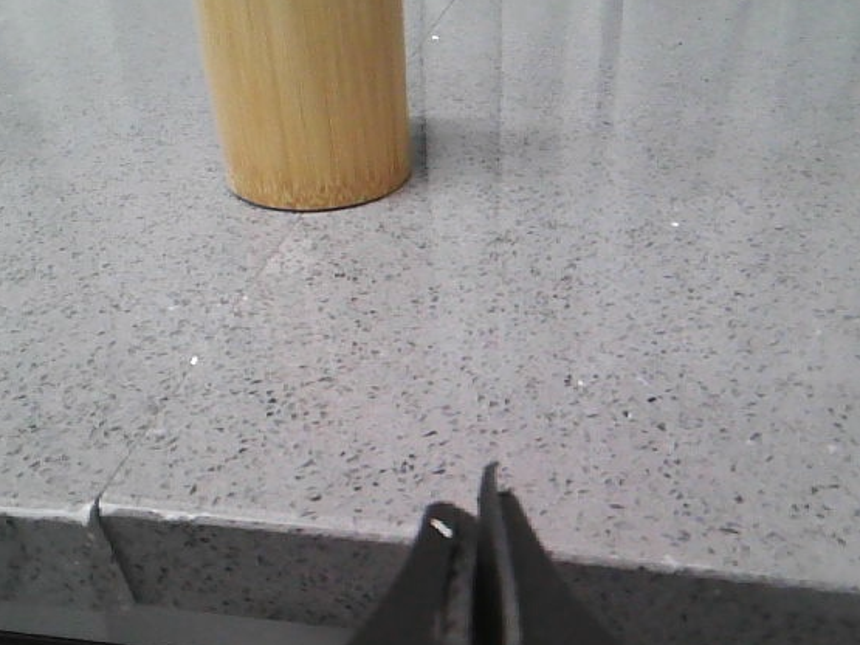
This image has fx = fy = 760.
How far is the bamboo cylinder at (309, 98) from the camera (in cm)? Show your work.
Actual size ≈ 7.5 cm
Edge pixels: (213, 104), (405, 94)
Size in the image = √((405 - 213)² + (104 - 94)²) = 192 px
Distance from the camera = focal length × actual size / size in the image = 760 × 7.5 / 192 = 29.7 cm
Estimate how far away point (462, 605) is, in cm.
8.5
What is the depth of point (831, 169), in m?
0.33
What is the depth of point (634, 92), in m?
0.42
